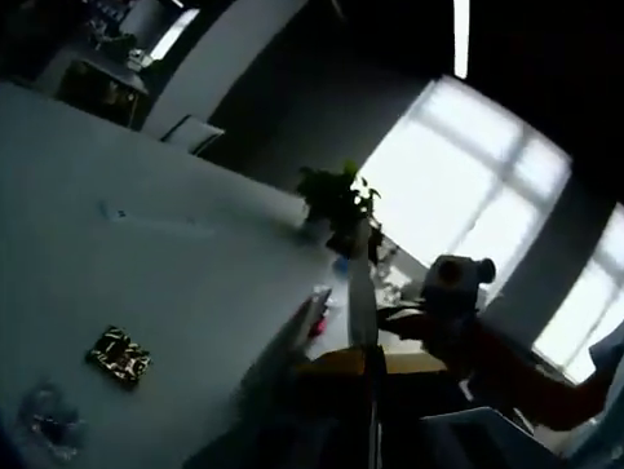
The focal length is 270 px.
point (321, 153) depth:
2.64m
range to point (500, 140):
2.08m
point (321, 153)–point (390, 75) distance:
1.14m
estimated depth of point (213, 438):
0.21m
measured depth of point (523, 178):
1.97m
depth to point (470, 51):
1.99m
